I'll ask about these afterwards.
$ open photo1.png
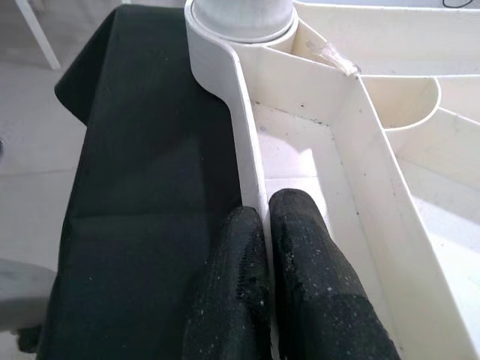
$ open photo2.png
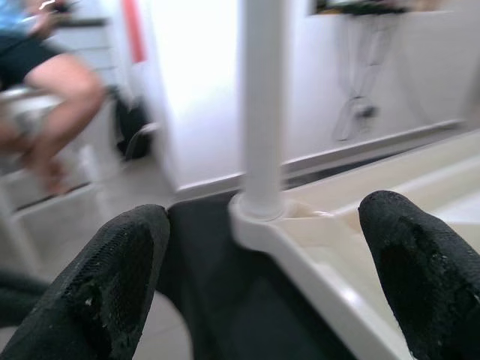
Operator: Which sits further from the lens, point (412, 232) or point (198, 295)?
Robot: point (198, 295)
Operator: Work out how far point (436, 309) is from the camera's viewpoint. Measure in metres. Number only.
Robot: 0.064
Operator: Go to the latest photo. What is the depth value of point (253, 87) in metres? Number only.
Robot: 0.267
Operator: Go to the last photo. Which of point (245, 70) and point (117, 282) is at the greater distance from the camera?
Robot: point (245, 70)
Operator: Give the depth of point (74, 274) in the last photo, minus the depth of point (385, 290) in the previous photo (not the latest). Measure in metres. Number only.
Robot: -0.064
